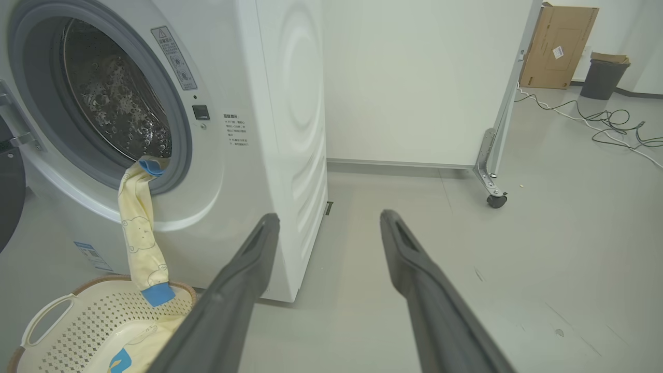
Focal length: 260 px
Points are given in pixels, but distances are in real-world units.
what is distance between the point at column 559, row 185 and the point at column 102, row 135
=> 1444 mm.
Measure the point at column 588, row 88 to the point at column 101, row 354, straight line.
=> 3155 mm.
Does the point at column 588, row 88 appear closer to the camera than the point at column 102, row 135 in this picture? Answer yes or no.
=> No.
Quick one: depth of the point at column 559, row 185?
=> 998 mm.
